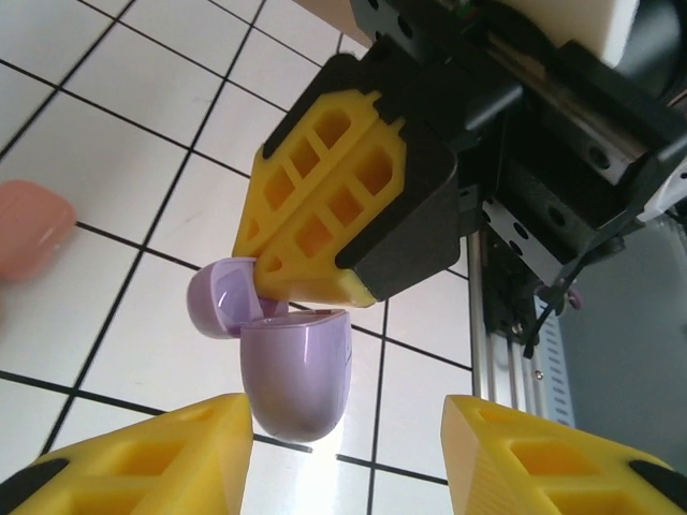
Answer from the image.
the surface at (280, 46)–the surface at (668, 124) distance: 455mm
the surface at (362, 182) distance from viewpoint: 109mm
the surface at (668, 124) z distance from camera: 83mm
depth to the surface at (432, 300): 408mm
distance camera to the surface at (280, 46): 465mm
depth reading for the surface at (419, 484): 317mm
